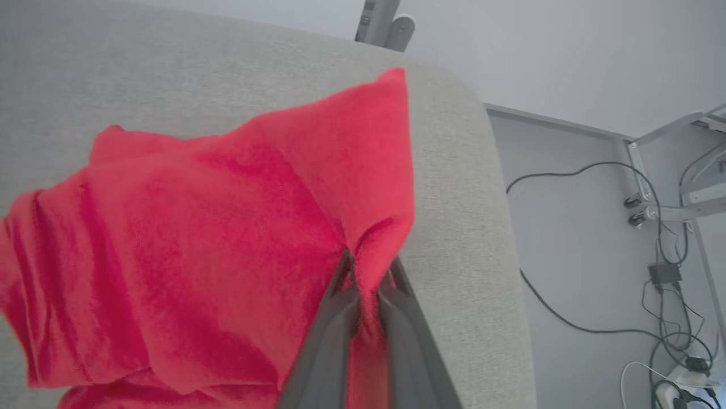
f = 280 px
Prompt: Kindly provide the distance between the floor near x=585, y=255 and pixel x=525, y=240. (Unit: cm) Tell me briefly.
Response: The direct distance between the floor near x=585, y=255 and pixel x=525, y=240 works out to 19.5 cm.

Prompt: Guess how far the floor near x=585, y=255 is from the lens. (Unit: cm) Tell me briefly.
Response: Relative to the camera, the floor near x=585, y=255 sits at a depth of 73.2 cm.

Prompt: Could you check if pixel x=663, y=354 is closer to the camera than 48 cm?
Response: No

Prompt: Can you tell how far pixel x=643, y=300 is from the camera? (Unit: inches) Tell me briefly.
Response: Looking through the camera, pixel x=643, y=300 is about 29.0 in away.

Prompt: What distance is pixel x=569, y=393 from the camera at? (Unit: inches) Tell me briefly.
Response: Relative to the camera, pixel x=569, y=393 sits at a depth of 24.4 in.

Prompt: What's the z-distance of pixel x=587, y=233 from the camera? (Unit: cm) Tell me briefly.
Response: The camera is separated from pixel x=587, y=233 by 75.4 cm.

